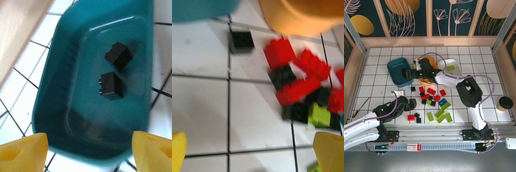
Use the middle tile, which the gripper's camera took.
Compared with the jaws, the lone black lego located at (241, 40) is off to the left.
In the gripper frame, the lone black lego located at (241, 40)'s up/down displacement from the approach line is 4.1 cm up.
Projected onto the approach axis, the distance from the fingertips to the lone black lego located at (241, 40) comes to 14.6 cm.
